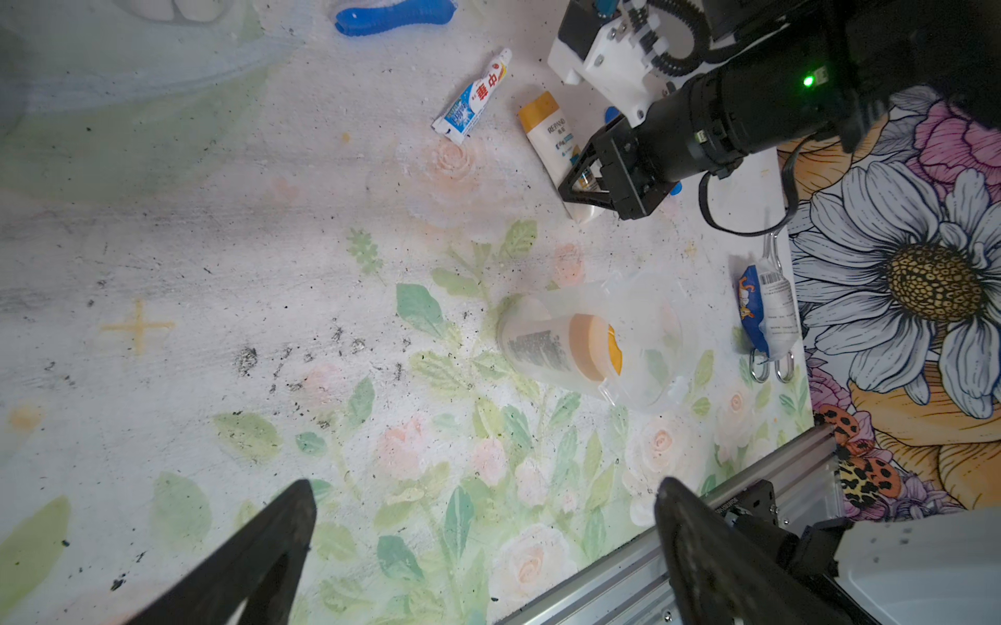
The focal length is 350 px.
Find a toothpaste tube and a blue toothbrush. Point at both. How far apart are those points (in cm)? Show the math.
Toothpaste tube: pixel (460, 118), depth ≈ 30.5 cm
Blue toothbrush: pixel (356, 22), depth ≈ 26.8 cm
Difference in the image plane ≈ 9.2 cm
Depth difference = 30.5 - 26.8 = 3.7 cm
Straight-line distance = √(difference in the image plane² + depth difference²) = √(9.2² + 3.7²) = 9.9 cm
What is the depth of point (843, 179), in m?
0.55
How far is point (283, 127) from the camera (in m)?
0.25
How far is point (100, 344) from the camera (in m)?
0.20
